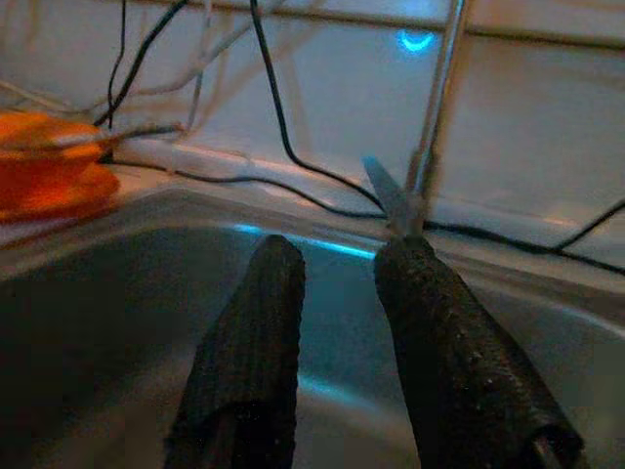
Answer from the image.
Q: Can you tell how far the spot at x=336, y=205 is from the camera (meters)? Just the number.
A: 0.443
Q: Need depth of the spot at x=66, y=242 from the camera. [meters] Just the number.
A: 0.309
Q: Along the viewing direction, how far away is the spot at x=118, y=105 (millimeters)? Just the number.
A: 447
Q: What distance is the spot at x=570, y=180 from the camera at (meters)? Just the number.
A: 0.375
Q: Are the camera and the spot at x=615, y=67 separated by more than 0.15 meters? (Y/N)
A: Y.
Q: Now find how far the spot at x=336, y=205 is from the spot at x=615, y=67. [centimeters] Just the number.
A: 27.7
